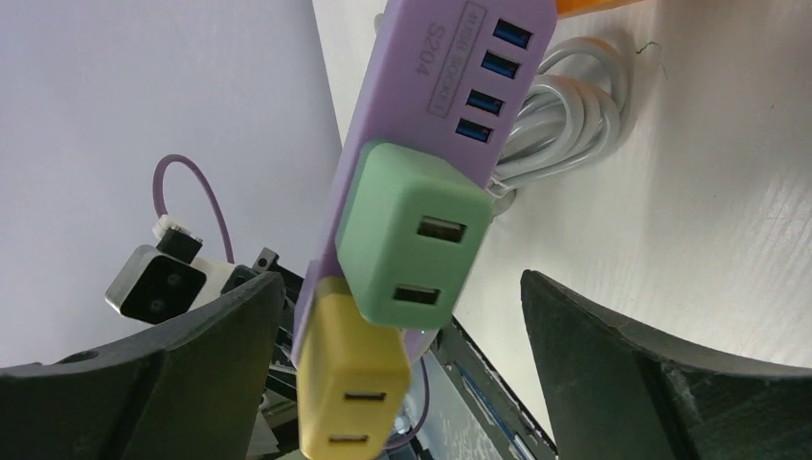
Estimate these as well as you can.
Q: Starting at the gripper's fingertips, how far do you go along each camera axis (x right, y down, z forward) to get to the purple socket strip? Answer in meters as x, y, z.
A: [0.011, -0.069, -0.040]
